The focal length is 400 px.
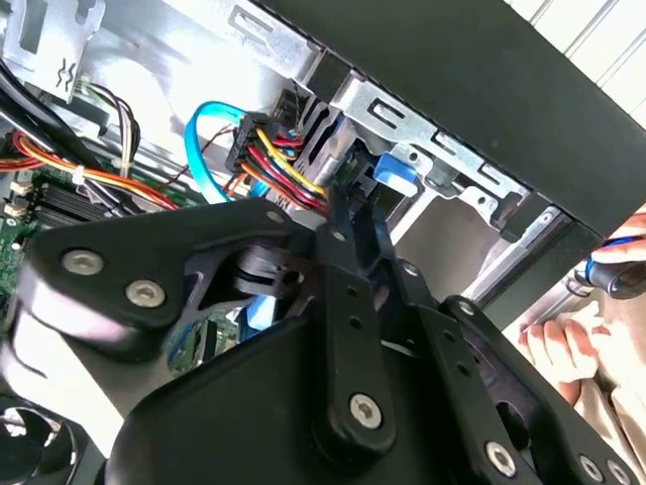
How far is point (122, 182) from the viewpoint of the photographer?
0.677 feet

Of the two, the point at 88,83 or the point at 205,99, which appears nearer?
the point at 88,83

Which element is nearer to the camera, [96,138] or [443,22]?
[443,22]

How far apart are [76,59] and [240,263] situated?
6.96 inches

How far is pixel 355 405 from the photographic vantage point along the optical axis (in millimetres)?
64

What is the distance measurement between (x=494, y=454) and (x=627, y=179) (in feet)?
0.407

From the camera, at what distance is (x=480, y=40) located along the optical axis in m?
0.111

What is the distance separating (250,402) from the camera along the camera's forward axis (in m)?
0.064

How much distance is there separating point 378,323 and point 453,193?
89 mm

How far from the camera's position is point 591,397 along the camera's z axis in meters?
0.523

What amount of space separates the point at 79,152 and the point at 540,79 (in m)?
0.203

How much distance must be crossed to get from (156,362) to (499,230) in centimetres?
13.5

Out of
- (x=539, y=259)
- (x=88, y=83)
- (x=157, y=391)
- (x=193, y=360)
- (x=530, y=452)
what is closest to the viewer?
(x=157, y=391)

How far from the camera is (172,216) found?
9.1 cm

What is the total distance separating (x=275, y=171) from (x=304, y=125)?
77 millimetres

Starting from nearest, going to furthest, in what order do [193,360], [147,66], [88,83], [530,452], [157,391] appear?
[157,391] < [530,452] < [88,83] < [147,66] < [193,360]

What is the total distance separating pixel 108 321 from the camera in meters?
0.064

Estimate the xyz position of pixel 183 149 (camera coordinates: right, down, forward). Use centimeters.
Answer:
(-10.4, -6.8, 29.9)

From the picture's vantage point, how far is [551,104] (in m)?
0.123

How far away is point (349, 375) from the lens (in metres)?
0.069

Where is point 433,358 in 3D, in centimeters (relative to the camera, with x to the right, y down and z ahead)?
(2.4, 2.5, 8.4)

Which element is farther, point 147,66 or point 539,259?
point 147,66

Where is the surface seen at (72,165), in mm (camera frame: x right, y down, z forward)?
(-122, -37, 193)
